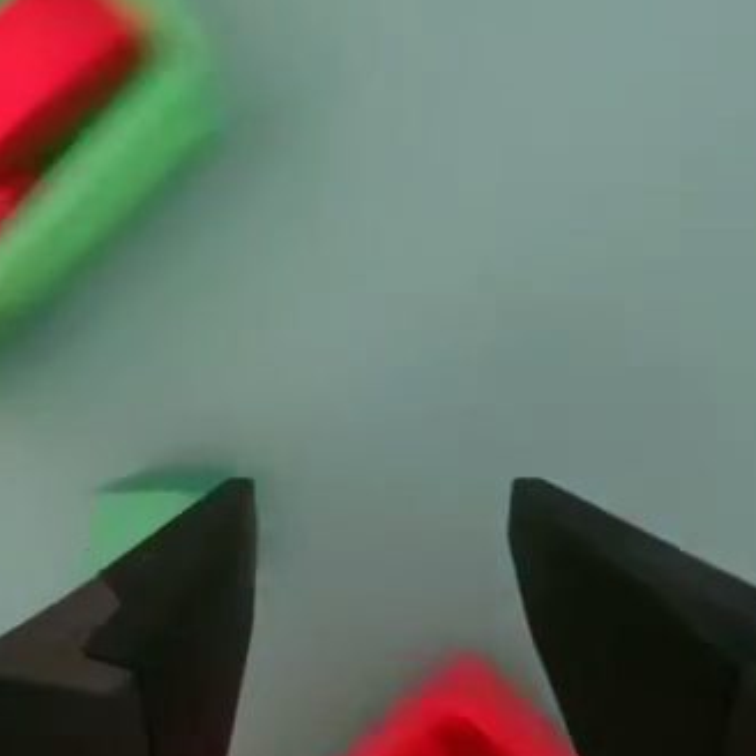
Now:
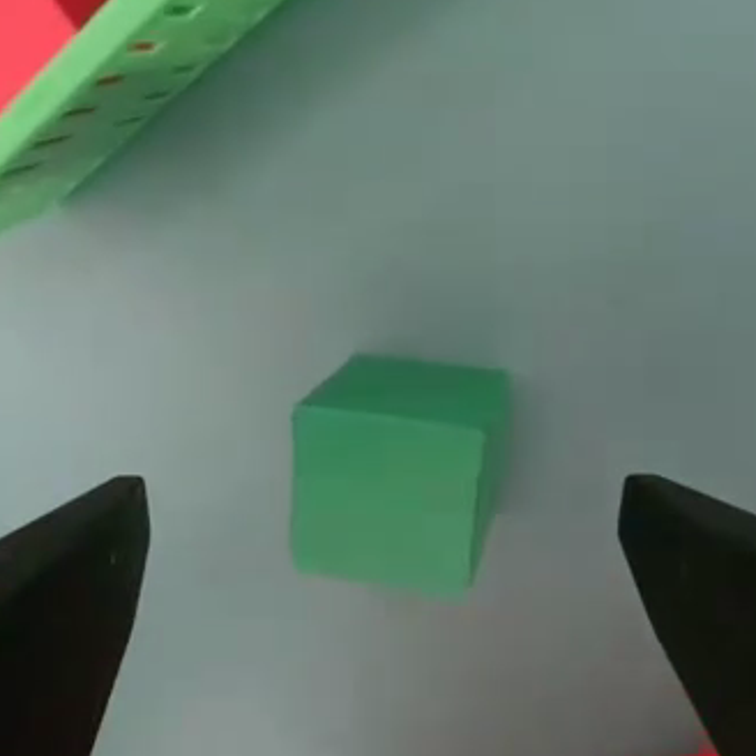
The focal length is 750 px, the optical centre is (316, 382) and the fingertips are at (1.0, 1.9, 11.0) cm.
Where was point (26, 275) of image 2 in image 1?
out of view
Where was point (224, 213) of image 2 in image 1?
[56, 390]
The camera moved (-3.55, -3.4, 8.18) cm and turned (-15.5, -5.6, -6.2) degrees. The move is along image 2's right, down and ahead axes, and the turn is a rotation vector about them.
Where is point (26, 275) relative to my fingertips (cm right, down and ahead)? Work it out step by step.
Match in image 1: out of view, so can't triangulate
Depth by eye ≈ 15.7 cm
Right of the camera = (x - centre x) · depth / focal length = (26 - 316) · 15.7 / 750 = -6.1 cm
Down from the camera = (y - centre y) · depth / focal length = (275 - 382) · 15.7 / 750 = -2.2 cm
From the fingertips = (right, down, depth) - fingertips = (-6.1, -2.2, 15.7) - (1.0, 1.9, 11.0) = (-7.1, -4.1, 4.7) cm
Between the fingers? no
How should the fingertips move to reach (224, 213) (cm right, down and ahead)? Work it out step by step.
Match in image 1: (56, 390)
Lens distortion: small
Without the rotation = (56, 390) rotated by (15.5, 5.6, 6.2) degrees = (139, 161)
Parallax in x = 139 - 224 = -85 px
Pixels from centre = 139 - 316 = -177 px
Depth = (focal length · move right - pixels from centre · move ahead) / parallax = (750 · (-3.55) - (-177) · 8.18) / (-85) = (-2662.5 - (-1447.86)) / (-85) = -1214.64 / (-85) = 14.3 cm
Right of the camera = (x - centre x) · depth / focal length = (224 - 316) · 14.3 / 750 = -1.8 cm
Down from the camera = (y - centre y) · depth / focal length = (213 - 382) · 14.3 / 750 = -3.2 cm
From the fingertips = (right, down, depth) - fingertips = (-1.8, -3.2, 14.3) - (1.0, 1.9, 11.0) = (-2.8, -5.1, 3.3) cm
Between the fingers? no
